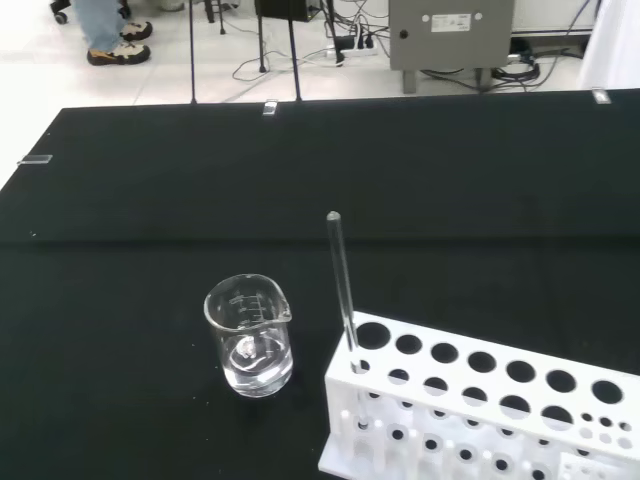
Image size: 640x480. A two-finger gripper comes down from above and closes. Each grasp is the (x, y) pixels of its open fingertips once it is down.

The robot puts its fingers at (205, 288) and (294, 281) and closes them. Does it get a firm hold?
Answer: No

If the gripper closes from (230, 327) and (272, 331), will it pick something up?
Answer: No

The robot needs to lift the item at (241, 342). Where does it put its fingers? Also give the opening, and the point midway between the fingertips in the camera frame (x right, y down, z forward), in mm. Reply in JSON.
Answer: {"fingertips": [[199, 336], [299, 311]], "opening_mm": 90, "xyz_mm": [-64, 73, 539]}

